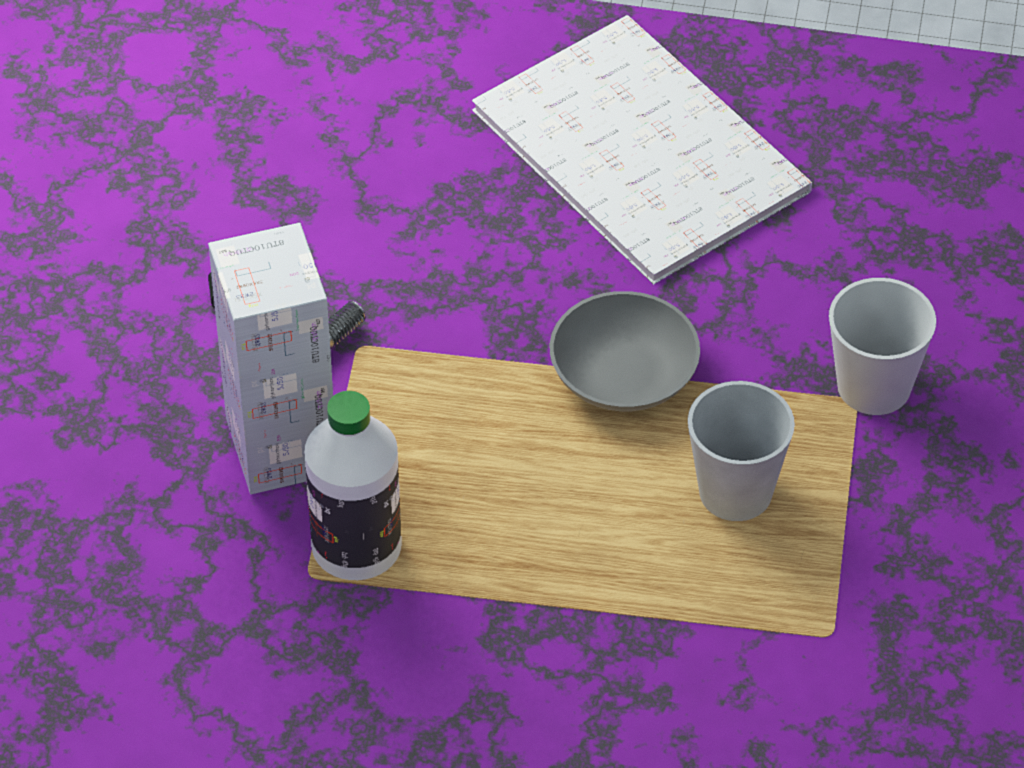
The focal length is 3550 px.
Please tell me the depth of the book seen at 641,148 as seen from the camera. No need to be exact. About 9 feet
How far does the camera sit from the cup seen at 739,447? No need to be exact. About 9 feet
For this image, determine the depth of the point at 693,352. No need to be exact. About 9 feet
